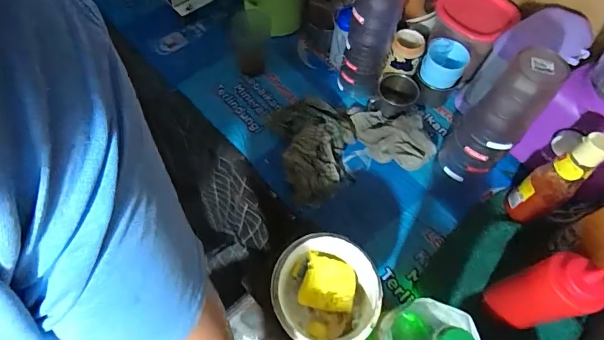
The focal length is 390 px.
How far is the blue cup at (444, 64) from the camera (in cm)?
75.3
